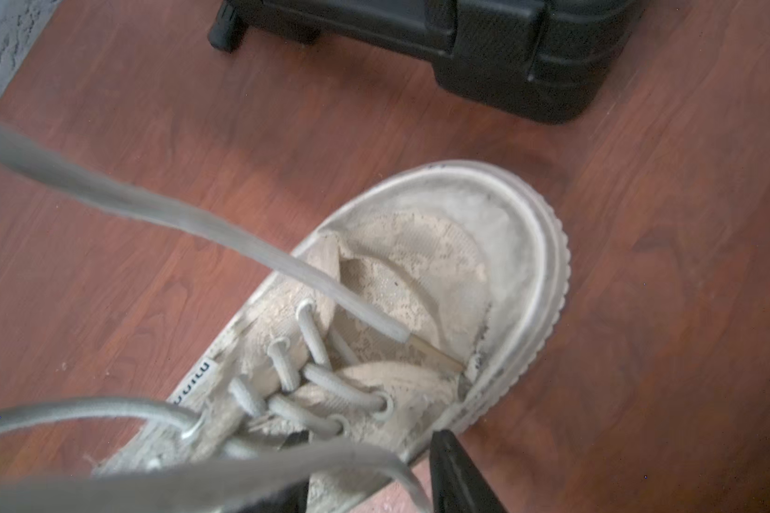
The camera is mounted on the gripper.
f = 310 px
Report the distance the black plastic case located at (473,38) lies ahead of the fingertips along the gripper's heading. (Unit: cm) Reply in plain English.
The gripper's remaining advance to be level with the black plastic case located at (473,38) is 7.8 centimetres.
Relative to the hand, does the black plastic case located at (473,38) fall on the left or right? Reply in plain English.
Aligning the TCP with the black plastic case located at (473,38) requires a shift to the right.
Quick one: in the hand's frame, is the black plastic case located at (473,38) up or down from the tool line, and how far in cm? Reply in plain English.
Measured in the wrist cam image, the black plastic case located at (473,38)'s vertical distance from the end effector's aim line is 10.9 centimetres up.
